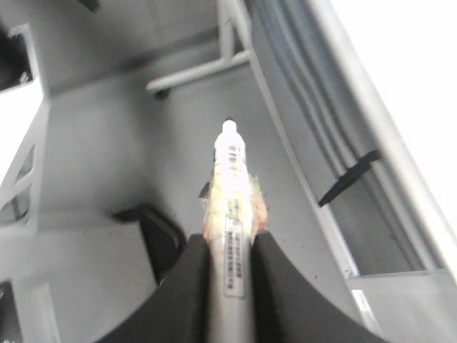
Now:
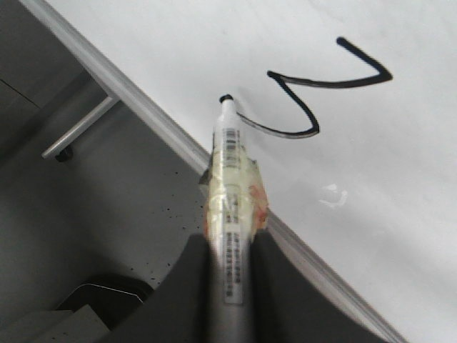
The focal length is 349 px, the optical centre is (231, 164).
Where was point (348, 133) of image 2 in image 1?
out of view
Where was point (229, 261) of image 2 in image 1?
moved
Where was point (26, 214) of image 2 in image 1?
[109, 129]
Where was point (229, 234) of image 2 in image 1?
moved
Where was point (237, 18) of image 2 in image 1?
out of view
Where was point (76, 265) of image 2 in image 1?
[132, 188]
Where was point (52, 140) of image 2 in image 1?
[155, 78]
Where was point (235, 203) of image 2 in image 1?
moved
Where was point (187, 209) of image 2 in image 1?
hidden
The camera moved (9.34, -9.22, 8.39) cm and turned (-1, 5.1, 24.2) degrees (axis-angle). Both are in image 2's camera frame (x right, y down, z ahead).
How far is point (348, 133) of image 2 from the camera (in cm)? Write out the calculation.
Match in image 1: out of view, so can't triangulate
Depth ~ 15.4 cm
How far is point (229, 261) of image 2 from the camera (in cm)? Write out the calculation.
Match in image 1: it moved, so can't triangulate
Depth ~ 10.3 cm
